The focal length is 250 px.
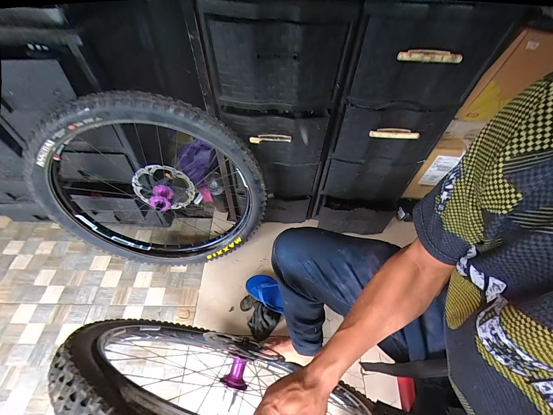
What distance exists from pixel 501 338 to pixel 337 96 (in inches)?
24.57

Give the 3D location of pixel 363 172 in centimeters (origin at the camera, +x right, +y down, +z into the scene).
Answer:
(31.0, -12.5, 90.1)

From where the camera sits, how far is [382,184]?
3.083 ft

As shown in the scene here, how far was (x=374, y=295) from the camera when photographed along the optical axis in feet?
1.245

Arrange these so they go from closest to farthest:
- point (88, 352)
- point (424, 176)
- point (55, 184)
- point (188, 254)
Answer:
point (88, 352)
point (55, 184)
point (424, 176)
point (188, 254)

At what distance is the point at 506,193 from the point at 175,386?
102.9 cm

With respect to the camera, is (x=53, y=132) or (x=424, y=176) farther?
(x=424, y=176)

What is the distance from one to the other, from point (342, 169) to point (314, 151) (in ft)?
0.508

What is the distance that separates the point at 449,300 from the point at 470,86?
592 millimetres

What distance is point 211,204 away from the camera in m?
1.224

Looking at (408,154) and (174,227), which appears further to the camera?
(174,227)

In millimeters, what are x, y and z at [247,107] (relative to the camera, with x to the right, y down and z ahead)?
(-80, -281, 708)

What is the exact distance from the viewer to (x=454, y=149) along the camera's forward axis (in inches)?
32.82

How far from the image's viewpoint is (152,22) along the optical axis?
0.861 m

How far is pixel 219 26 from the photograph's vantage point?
56.4 centimetres

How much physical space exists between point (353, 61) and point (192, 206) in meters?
0.983

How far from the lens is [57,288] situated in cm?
100.2

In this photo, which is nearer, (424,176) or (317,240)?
(317,240)

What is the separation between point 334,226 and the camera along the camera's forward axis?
1070 mm

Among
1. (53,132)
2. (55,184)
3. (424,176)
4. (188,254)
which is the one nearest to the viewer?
(53,132)

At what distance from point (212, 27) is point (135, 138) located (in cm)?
41.1

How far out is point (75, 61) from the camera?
2.040ft

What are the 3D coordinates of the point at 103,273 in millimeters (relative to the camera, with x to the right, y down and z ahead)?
(-716, 273, 1040)
